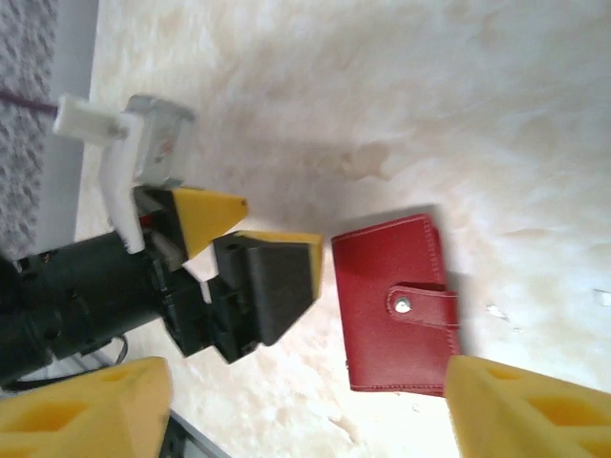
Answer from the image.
Depth to the spot at (487, 229), please. No need to be exact.
In this image, the depth of the spot at (487, 229) is roughly 217 millimeters.
Estimate depth: the spot at (538, 261). No need to be exact.
The estimated depth of the spot at (538, 261) from the camera is 200 millimeters.
The card holder at (391, 300) is how far from the spot at (222, 352)? No need to be exact.
The 3D distance between the spot at (222, 352) and the card holder at (391, 300) comes to 105 millimeters.
Depth comparison between the spot at (222, 352) and the card holder at (391, 300): which is farther?
In terms of distance to the camera, between the spot at (222, 352) and the card holder at (391, 300) the larger belongs to the card holder at (391, 300).
distance from camera to the spot at (338, 222)? No need to be exact.
Seen from the camera, the spot at (338, 222) lies at a depth of 282 millimeters.
